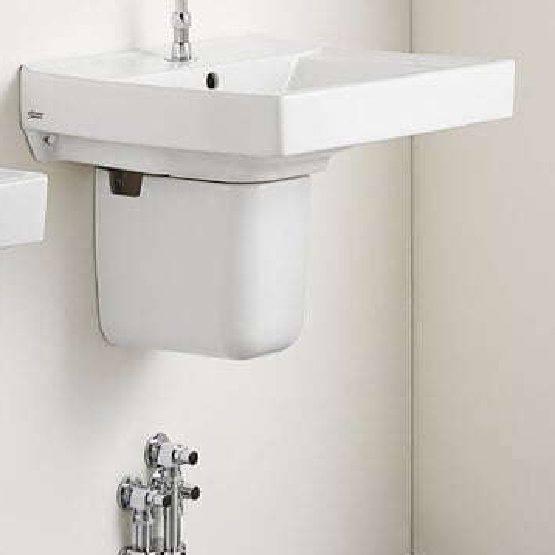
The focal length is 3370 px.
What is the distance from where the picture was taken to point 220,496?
5.35 metres

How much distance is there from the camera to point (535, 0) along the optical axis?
538cm

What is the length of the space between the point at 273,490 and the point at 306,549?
0.16 metres

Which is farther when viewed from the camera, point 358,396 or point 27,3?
point 358,396

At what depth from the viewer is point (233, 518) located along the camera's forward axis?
17.7ft

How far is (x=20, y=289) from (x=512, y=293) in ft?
3.53

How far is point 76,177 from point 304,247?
0.35m

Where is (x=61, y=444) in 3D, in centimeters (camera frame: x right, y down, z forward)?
(-32, 24, 493)

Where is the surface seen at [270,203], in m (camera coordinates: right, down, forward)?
(-0.01, -0.10, 4.71)

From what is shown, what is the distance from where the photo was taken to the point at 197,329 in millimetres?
4794

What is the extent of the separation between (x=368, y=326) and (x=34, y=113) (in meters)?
1.16

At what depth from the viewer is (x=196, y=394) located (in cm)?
525

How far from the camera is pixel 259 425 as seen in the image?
5.42 meters

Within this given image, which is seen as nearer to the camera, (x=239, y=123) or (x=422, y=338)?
(x=239, y=123)

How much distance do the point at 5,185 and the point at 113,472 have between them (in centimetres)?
132

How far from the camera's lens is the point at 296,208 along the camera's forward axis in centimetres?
482

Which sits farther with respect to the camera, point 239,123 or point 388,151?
point 388,151

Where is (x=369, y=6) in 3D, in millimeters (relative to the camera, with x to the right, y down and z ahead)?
(152, -445, 5550)

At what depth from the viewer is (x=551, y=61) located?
5.37 meters

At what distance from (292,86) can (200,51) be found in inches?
6.3

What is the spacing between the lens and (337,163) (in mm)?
5520
